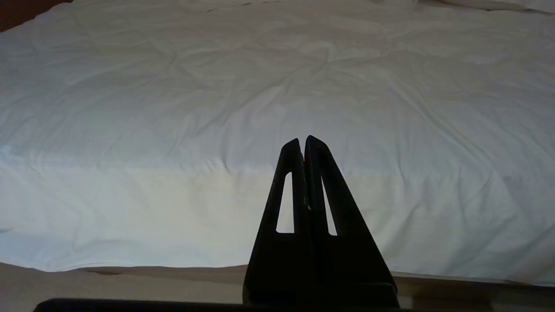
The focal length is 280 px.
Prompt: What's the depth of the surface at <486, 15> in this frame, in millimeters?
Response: The surface at <486, 15> sits about 685 millimeters away.

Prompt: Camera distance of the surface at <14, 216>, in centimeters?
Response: It's 49.2 centimeters away.

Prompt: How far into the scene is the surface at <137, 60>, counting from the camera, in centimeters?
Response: Depth: 55.3 centimeters.

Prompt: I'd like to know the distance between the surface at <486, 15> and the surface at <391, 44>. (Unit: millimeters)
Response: 315 millimeters

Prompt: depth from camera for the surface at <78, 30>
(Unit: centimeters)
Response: Looks like 66.4 centimeters.

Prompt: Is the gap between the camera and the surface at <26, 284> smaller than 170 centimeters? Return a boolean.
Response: True

